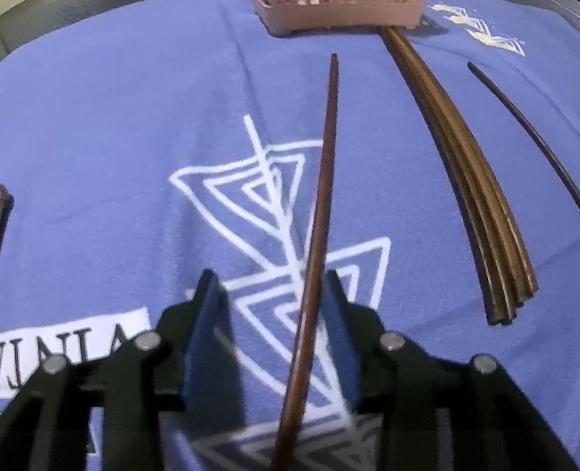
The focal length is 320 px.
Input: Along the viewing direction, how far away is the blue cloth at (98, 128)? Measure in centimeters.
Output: 17.3 centimeters
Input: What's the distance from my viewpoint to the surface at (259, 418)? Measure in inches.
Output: 4.1 inches
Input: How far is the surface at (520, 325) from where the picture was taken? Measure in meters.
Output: 0.118 meters
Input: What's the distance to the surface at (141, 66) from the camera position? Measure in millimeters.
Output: 209 millimeters
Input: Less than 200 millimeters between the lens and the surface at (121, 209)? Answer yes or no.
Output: yes
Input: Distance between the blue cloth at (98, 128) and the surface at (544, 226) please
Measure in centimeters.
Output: 28.0 centimeters
